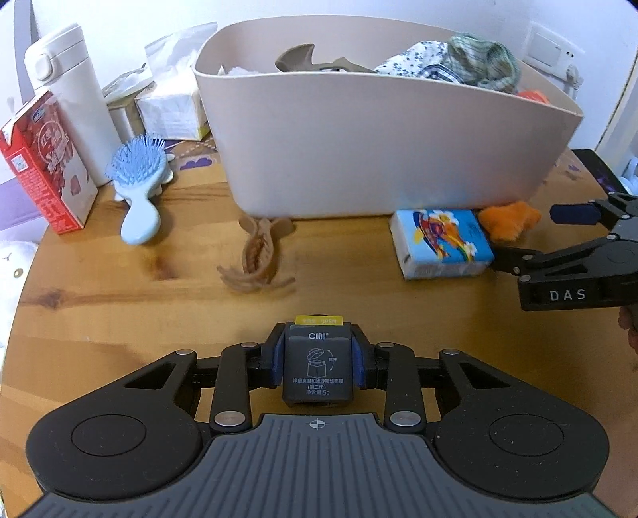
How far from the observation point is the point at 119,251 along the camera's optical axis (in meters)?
0.206

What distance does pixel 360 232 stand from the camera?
0.713ft

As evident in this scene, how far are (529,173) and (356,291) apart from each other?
169 millimetres

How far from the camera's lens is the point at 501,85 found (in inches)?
6.01

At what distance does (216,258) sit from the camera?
8.01 inches

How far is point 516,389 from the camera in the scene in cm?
6.3

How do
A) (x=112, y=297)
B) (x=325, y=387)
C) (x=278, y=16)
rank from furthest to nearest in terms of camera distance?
1. (x=278, y=16)
2. (x=112, y=297)
3. (x=325, y=387)

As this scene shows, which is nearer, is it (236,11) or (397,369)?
(397,369)

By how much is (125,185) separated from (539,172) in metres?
0.355

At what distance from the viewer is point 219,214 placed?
0.227 metres

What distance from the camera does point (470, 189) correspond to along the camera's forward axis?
7.68 inches

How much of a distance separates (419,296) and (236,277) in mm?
118

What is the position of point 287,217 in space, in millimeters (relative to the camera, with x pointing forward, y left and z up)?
(207, 21, 30)

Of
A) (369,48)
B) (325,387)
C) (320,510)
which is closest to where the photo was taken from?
(320,510)

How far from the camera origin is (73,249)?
0.680ft

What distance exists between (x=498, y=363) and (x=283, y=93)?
0.659 feet

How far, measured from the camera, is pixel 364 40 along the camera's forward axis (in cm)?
25.6

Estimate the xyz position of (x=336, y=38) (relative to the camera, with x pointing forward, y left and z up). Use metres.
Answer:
(0.252, -0.021, 0.237)

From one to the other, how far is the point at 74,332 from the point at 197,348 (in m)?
0.110

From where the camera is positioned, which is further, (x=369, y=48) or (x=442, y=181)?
(x=369, y=48)

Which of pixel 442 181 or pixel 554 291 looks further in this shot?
pixel 442 181

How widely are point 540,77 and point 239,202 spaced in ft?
1.003

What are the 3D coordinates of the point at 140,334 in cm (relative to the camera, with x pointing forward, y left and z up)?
(16.8, 11.7, -4.9)
